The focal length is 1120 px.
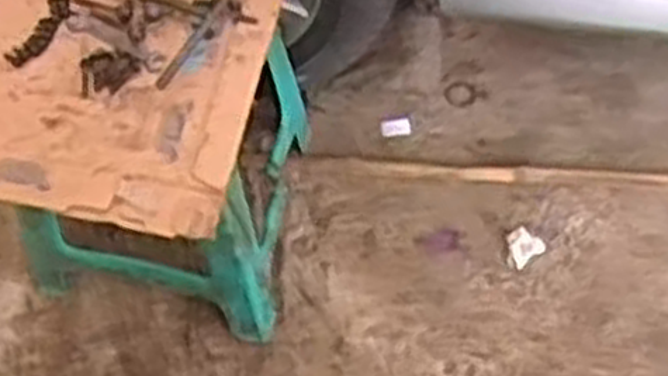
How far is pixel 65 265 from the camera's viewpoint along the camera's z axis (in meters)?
1.44

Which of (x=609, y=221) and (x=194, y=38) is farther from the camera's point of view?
(x=609, y=221)

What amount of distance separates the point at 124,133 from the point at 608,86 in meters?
0.79

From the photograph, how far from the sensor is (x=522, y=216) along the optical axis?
1.49 meters

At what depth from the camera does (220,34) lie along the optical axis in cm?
107.3

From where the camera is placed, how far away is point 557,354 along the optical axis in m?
1.40

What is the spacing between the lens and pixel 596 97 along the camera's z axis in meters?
1.57

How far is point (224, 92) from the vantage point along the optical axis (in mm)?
1042

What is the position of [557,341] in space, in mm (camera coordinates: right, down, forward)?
(277, 191, 1409)

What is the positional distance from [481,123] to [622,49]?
0.23 m

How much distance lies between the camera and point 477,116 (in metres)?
1.55

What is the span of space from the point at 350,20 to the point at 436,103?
0.25m

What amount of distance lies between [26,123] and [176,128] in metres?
0.14

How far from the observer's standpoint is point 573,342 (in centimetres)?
140.7

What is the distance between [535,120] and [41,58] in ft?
2.42

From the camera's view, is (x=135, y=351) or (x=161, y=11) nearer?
(x=161, y=11)

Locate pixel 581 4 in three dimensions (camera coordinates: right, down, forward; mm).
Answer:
(266, -197, 1250)

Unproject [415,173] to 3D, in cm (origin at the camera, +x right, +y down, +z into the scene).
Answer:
(10.8, -1.8, 151.1)

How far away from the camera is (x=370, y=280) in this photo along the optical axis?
145.4 cm

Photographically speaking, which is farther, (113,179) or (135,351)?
(135,351)

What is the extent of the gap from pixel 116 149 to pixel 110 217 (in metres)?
0.07
